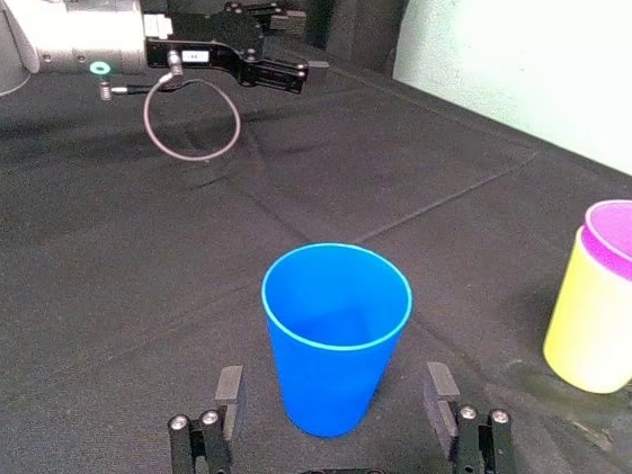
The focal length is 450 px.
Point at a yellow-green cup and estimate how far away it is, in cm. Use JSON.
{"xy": [606, 325], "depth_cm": 21.7}
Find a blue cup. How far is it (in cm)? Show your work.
Position in the image: (338, 301)
Opposite edges: (286, 408), (359, 248)
Size in pixels = sqrt((359 - 286)^2 + (408 - 248)^2) = 176 px
Real size ≈ 8.7 cm
Distance from the camera = focal length * real size / size in pixels = 450 * 8.7 / 176 = 22.2 cm
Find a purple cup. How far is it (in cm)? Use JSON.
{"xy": [621, 230], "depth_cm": 23.6}
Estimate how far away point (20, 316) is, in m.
0.28
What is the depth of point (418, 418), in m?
0.23
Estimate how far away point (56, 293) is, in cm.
29.4
